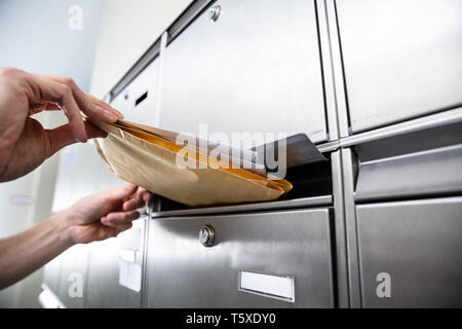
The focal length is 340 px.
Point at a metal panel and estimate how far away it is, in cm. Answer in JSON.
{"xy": [237, 254], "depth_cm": 57.9}
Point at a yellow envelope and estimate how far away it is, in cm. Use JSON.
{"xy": [172, 179], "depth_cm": 56.2}
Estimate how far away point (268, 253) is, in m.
0.532
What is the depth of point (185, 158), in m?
0.484
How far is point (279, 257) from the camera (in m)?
0.516
